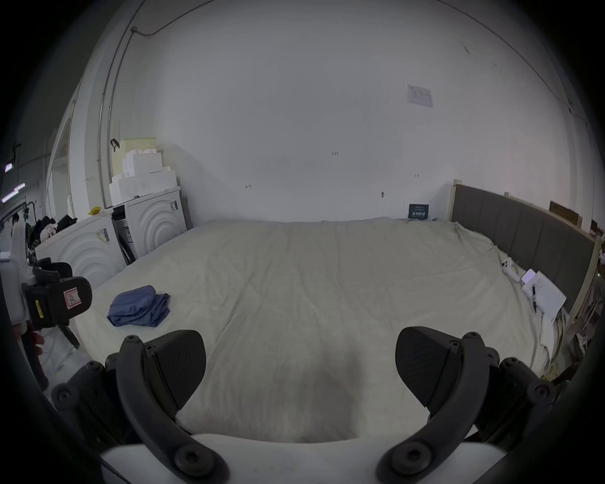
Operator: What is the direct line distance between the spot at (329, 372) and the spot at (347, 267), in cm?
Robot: Straight line: 39.9 centimeters.
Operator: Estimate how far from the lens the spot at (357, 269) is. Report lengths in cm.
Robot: About 61.5 centimeters.
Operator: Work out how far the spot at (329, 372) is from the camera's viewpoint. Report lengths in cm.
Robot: I'd say 28.9 centimeters.
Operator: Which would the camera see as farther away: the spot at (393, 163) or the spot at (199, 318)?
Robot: The spot at (393, 163), I'd say.
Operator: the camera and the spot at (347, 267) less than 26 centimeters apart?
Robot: No.
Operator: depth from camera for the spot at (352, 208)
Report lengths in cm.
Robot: 124.3 centimeters from the camera.
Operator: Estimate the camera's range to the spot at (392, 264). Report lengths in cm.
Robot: 62.7 centimeters from the camera.
